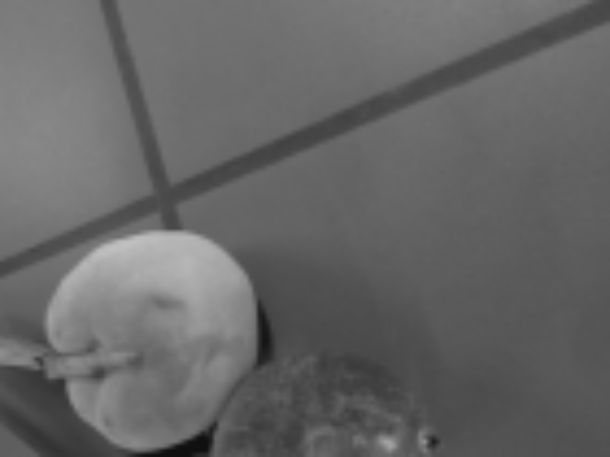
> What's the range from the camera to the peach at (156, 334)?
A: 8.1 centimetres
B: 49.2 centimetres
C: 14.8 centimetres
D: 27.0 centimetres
C
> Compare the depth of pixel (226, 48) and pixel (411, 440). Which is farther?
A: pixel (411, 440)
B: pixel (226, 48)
B
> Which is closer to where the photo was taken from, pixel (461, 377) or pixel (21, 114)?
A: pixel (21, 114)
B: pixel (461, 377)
B
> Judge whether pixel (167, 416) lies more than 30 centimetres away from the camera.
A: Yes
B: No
B
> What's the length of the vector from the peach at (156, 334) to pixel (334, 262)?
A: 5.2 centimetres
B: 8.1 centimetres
B
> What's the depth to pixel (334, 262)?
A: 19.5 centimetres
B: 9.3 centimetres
A
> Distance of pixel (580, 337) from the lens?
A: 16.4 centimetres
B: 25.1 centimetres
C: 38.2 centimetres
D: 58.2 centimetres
A
